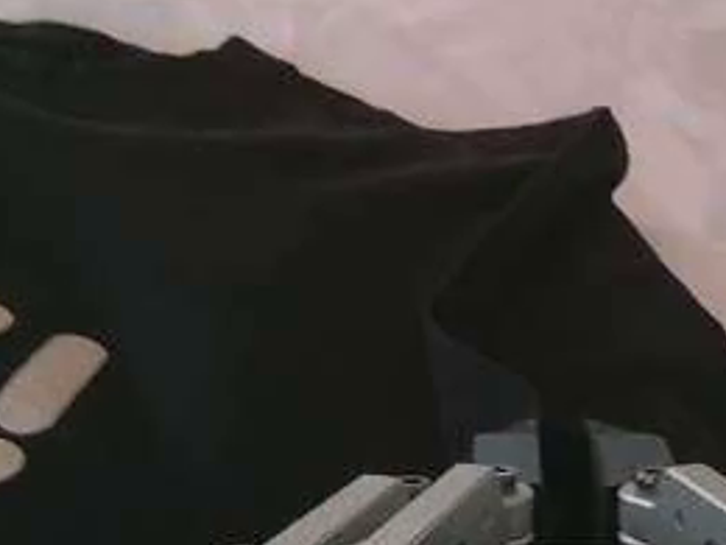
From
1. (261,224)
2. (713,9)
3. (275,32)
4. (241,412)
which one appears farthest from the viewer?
(713,9)

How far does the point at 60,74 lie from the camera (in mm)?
375

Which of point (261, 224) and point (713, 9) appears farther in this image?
point (713, 9)

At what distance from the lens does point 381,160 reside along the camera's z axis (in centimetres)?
36.8

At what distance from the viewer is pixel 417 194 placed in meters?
0.344

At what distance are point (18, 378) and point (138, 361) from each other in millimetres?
26

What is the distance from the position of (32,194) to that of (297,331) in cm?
8.5

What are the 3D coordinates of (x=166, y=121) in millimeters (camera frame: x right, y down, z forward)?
(-63, -49, 365)

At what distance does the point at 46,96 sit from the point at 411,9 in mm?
228

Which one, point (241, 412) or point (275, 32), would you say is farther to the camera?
point (275, 32)

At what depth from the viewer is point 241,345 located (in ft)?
0.899

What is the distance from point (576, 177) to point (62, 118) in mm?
162

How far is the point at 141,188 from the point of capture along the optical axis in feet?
1.050

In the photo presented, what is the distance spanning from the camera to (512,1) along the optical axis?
588mm

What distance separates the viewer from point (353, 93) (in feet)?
1.434

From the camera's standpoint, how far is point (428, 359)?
271 mm

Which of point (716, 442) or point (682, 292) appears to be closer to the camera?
point (716, 442)

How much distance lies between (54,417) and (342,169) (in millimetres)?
143

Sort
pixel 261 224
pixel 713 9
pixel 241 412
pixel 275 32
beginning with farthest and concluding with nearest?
pixel 713 9 → pixel 275 32 → pixel 261 224 → pixel 241 412

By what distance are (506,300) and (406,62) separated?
192mm

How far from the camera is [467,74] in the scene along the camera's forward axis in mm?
477

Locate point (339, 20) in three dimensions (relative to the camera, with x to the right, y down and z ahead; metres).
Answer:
(-0.010, -0.115, 0.502)

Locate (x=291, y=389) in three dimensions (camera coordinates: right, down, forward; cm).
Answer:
(-1.6, 2.7, 26.4)
